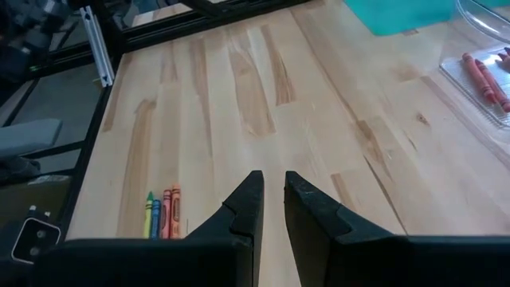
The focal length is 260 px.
### Suppose the orange crayon at (484, 87) and the green-yellow crayon at (149, 196) switched positions. On which side of the orange crayon at (484, 87) would the green-yellow crayon at (149, 196) then be, right or left?
right

### Seen through the front of a slide of this image, which side holds the red crayon at (500, 96), left or right?
right

### To move the red crayon at (500, 96) away from the middle of the image, do I slide it right or left?
right

### Where would you grab the green-yellow crayon at (149, 196), its left or right side, to pull it out toward the nearest side edge of the image?
left

### If objects were handed over in order from the top of the image to the bottom, which of the green-yellow crayon at (149, 196) or the red crayon at (500, 96) would be handed over first?
the red crayon

### Compared with the orange crayon at (484, 87), does the green-yellow crayon at (149, 196) have more room between it and the photo's top edge?
yes

